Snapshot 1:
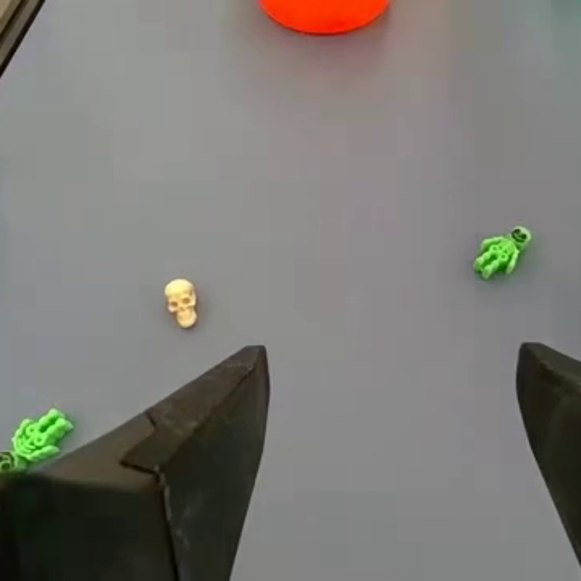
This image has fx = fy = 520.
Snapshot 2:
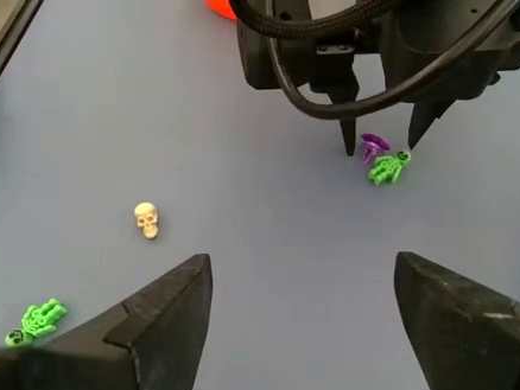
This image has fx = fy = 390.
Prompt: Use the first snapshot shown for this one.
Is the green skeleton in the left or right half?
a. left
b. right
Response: b.

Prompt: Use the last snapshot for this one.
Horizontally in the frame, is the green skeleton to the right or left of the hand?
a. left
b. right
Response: b.

